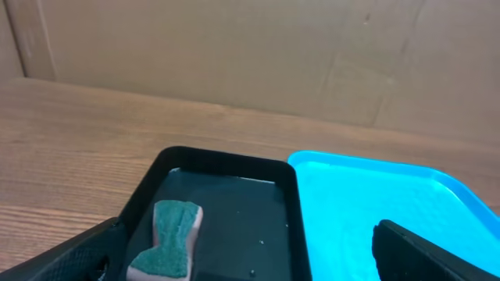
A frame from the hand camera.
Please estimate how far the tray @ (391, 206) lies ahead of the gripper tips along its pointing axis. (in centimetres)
approximately 22.3 cm
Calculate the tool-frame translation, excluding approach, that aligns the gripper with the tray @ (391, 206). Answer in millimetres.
right: 208 mm, down: 179 mm
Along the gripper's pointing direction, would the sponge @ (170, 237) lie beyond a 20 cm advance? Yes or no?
no
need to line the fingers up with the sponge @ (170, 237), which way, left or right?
left
